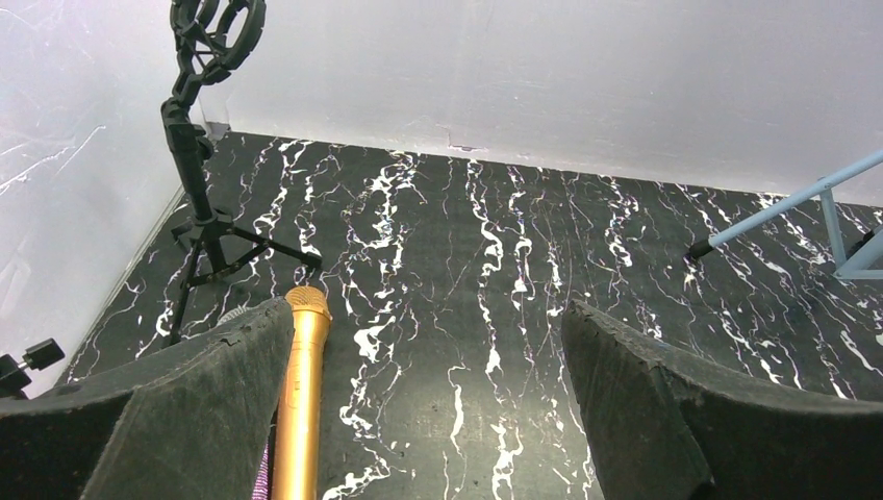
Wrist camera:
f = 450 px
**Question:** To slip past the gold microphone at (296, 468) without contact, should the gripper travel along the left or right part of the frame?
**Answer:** right

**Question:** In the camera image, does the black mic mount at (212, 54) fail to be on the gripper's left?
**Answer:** no

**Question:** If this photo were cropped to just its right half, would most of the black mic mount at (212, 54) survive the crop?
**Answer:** no

